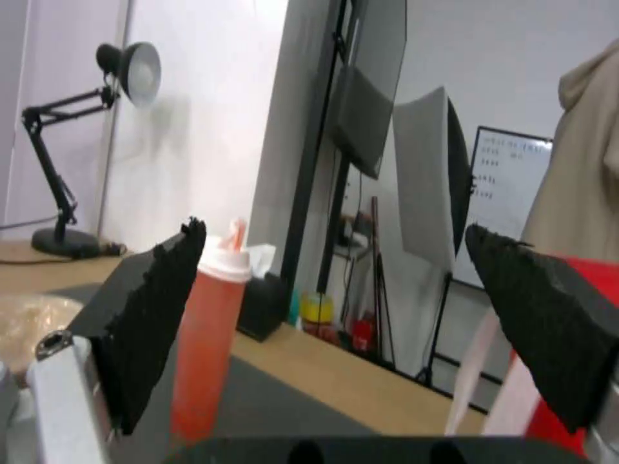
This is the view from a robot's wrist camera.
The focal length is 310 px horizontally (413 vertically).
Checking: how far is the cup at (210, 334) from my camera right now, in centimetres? Roughly 37 cm from the viewpoint.
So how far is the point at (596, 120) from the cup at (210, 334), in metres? It's about 1.09 m.
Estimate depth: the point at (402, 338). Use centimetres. Maybe 268 cm.
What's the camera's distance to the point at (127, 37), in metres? Maybe 0.98 m.
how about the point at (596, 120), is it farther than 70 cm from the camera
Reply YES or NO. YES
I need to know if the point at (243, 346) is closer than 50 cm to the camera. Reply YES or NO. NO
